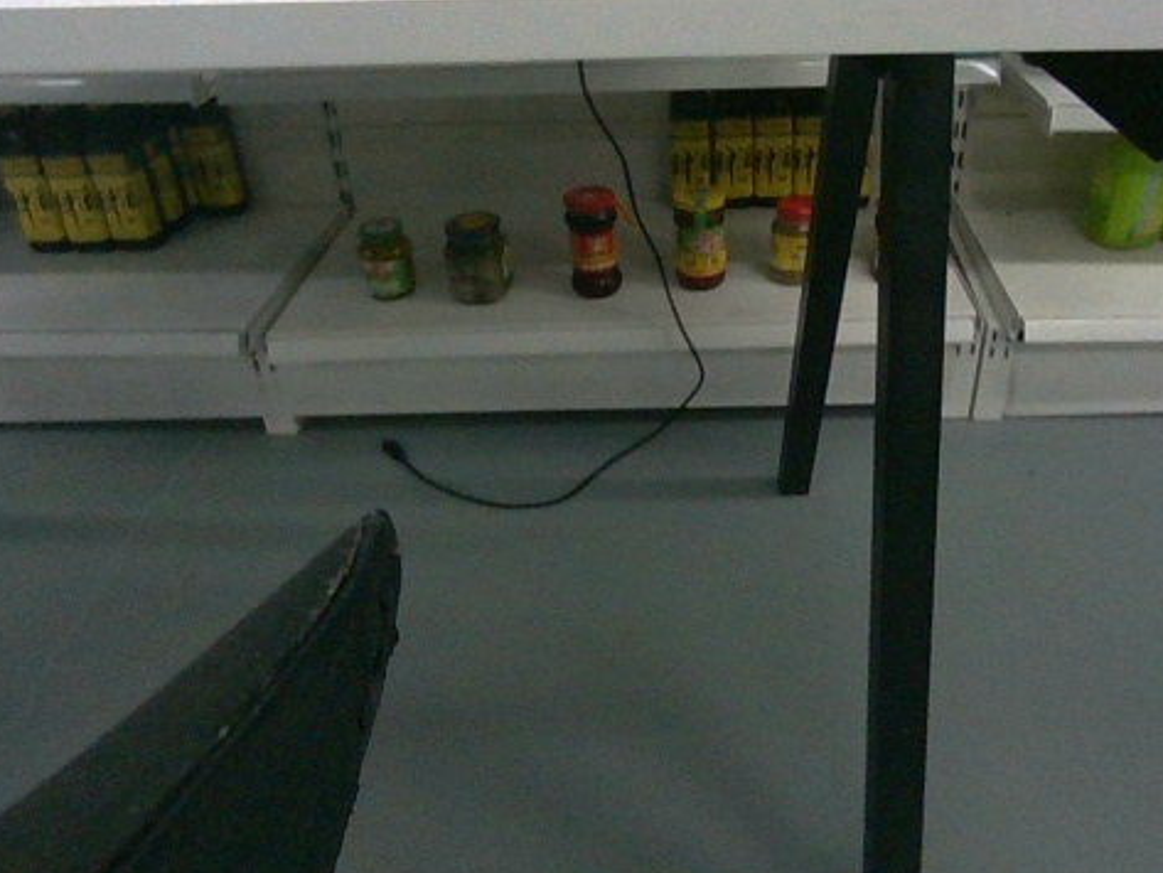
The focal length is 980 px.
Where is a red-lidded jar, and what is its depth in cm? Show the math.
Position in the image: (588, 205)
Endpoints: (590, 187), (594, 298)
Apparent size = √((594 − 590)² + (298 − 187)²) = 111 px
Actual size ≈ 14.5 cm
Depth = focal length × actual size ÷ apparent size = 980 × 14.5 ÷ 111 = 128.0 cm
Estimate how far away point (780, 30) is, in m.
0.36
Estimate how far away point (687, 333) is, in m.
1.23
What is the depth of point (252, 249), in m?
1.40
